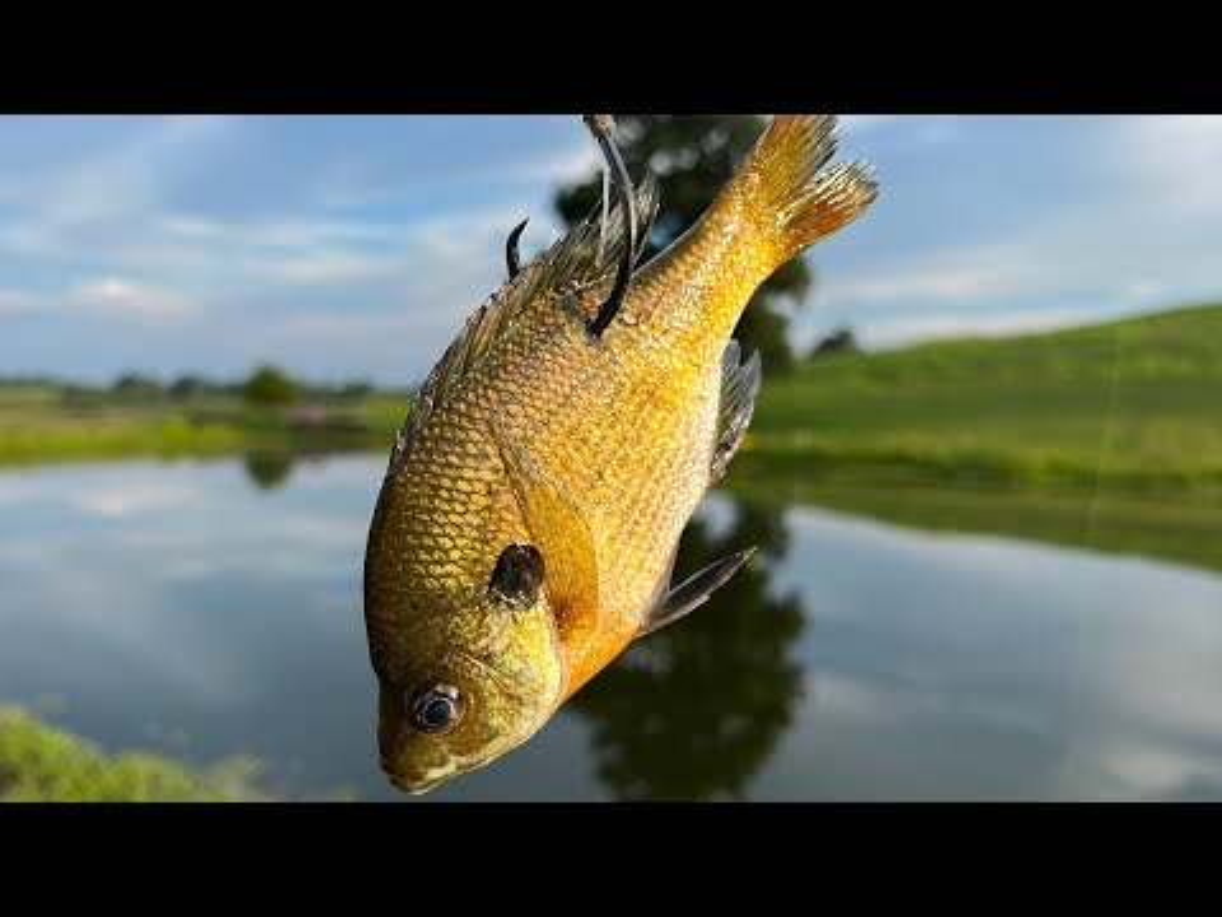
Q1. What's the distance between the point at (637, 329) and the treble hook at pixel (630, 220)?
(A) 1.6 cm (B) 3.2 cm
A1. B

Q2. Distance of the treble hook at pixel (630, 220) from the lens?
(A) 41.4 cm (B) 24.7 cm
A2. B

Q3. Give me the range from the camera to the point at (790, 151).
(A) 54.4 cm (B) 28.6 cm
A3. B

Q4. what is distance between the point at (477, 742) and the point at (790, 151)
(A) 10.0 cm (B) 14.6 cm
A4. B

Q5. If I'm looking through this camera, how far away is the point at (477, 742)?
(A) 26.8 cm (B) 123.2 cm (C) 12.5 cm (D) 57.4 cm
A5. A

